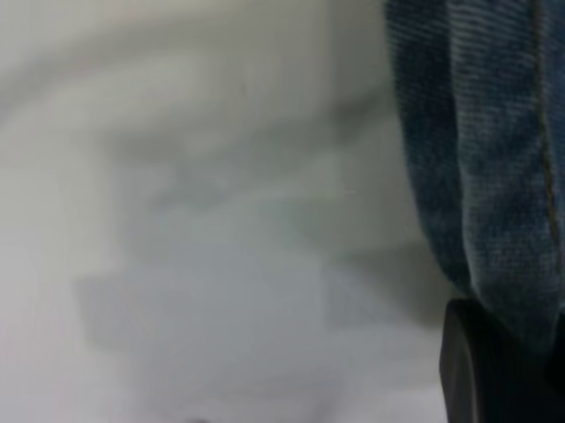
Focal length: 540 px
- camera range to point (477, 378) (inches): 3.7
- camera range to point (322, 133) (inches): 4.6
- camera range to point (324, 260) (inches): 5.0
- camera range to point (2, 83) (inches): 4.4
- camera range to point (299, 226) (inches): 4.9
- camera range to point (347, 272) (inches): 5.1
